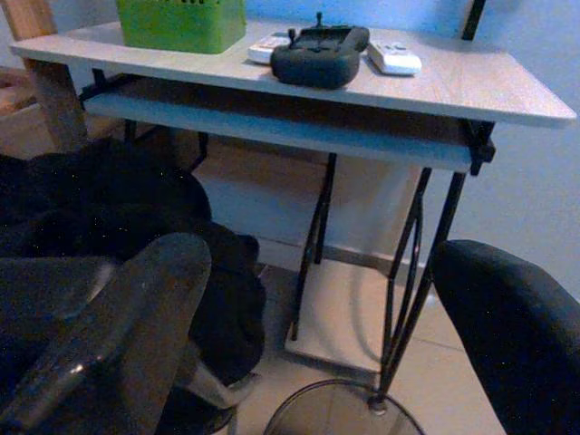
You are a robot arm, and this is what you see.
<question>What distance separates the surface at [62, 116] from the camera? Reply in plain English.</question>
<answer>The camera sees the surface at [62, 116] at a depth of 20.0 in.</answer>
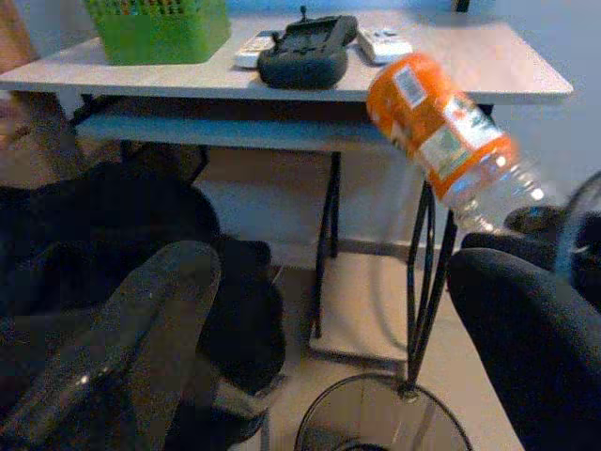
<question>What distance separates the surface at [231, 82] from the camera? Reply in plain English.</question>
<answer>The camera sees the surface at [231, 82] at a depth of 16.4 in.</answer>
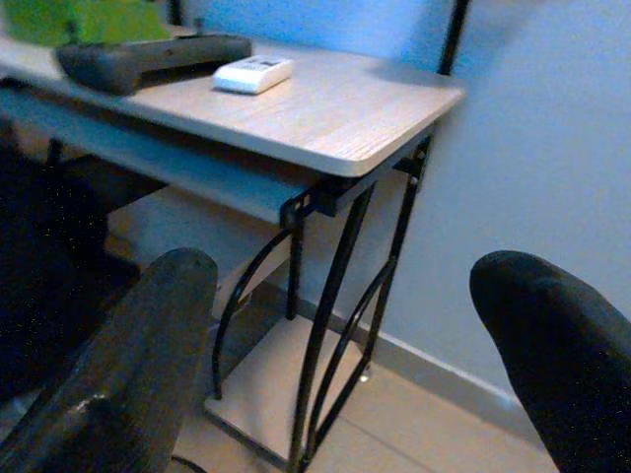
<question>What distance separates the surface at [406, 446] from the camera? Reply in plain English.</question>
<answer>The camera sees the surface at [406, 446] at a depth of 32.6 in.</answer>
